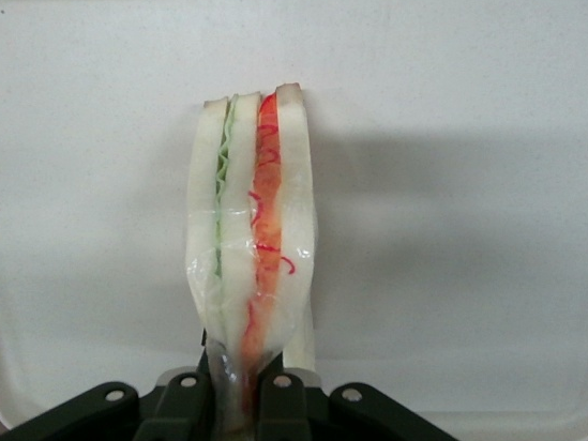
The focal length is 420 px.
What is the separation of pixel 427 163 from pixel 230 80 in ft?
0.346

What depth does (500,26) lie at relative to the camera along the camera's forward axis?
189mm

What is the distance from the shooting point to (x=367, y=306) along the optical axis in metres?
0.238

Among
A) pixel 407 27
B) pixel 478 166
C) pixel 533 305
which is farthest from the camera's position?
pixel 533 305

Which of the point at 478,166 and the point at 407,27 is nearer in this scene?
the point at 407,27

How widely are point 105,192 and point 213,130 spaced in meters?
0.083

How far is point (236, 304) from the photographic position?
5.06 inches

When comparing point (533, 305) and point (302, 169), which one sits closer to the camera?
point (302, 169)

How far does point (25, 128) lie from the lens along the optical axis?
0.204m

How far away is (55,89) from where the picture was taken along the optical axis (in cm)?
19.7

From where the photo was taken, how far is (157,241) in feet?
0.736

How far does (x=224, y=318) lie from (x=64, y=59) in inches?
6.04

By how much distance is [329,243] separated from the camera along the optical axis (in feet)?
0.737

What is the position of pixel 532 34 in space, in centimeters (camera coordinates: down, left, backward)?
(-8.4, -10.8, -19.1)

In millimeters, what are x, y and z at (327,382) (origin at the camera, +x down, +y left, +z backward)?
(100, -20, -256)

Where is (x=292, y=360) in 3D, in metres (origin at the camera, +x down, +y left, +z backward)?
(0.049, 0.000, -0.147)

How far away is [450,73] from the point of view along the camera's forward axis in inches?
7.71

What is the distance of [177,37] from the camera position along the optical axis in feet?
0.624

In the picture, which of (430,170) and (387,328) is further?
(387,328)

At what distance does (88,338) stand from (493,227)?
0.786ft

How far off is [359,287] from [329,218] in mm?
44

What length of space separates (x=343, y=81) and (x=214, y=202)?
0.094 m

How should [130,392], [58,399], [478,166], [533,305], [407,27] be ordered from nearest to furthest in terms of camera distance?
[130,392]
[407,27]
[478,166]
[533,305]
[58,399]
